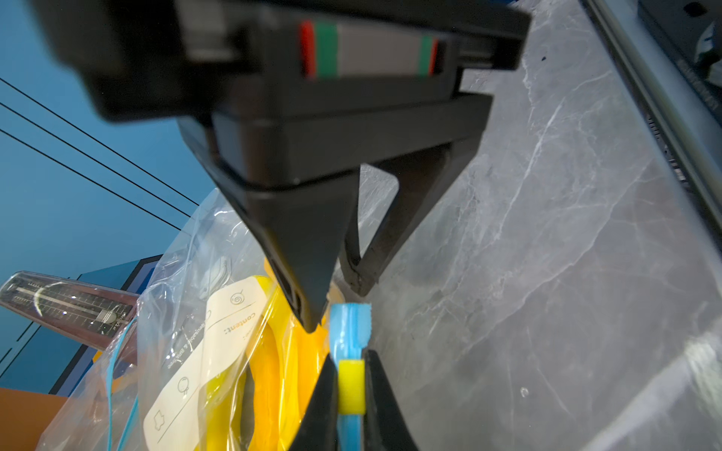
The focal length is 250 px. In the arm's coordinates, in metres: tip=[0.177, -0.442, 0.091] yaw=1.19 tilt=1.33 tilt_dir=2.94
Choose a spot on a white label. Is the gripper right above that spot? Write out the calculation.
White label: at (237, 304)
Spot straight below the gripper: (436, 405)
Gap right in the image ≈ -0.110 m
Gap up in the image ≈ 0.060 m
Image right, in the arm's axes = (cos(yaw), sin(yaw)) = (cos(1.19), sin(1.19)) = (0.372, 0.928)
Image up, in the arm's axes = (-sin(yaw), cos(yaw)) = (-0.928, 0.372)
Move = gap right · image right + gap up · image up = -0.110 · (0.372, 0.928) + 0.060 · (-0.928, 0.372) = (-0.097, -0.080) m
Target = tip + move = (0.177, -0.442) + (-0.097, -0.080) = (0.080, -0.522) m
Length of the move = √((-0.097)² + (-0.080)²) = 0.126 m
Lined up (within 0.02 m)? 0.126 ≥ 0.02, so no
